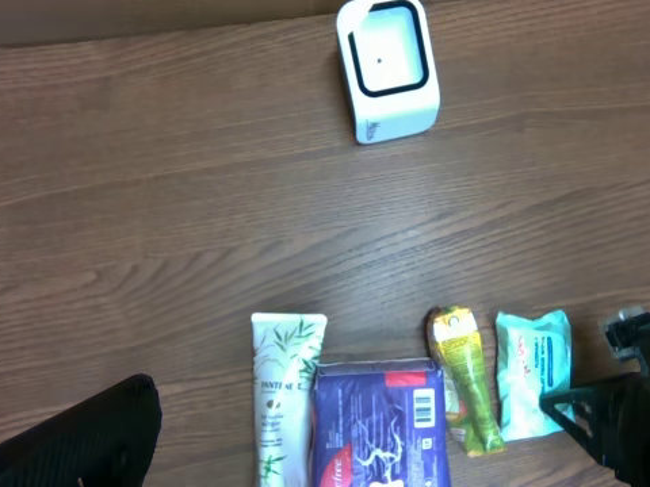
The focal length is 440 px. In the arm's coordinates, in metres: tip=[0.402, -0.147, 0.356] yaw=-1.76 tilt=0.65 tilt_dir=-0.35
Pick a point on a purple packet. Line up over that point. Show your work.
Purple packet: at (378, 398)
Going straight down, the gripper lands at: (335, 341)
Offset right in the picture ≈ 0.038 m
Offset up in the picture ≈ -0.048 m
Picture right, in the arm's axes = (cos(yaw), sin(yaw)) = (cos(-1.76), sin(-1.76)) = (-0.188, -0.982)
Picture up, in the arm's axes = (-sin(yaw), cos(yaw)) = (0.982, -0.188)
Move = offset right × picture right + offset up × picture up = 0.038 × (-0.188, -0.982) + (-0.048) × (0.982, -0.188) = (-0.054, -0.028) m
New position = tip + move = (0.402, -0.147) + (-0.054, -0.028) = (0.348, -0.175) m
Length of the move = √((-0.054)² + (-0.028)²) = 0.061 m
Lined up to begin with (within 0.02 m)? 0.061 ≥ 0.02, so no
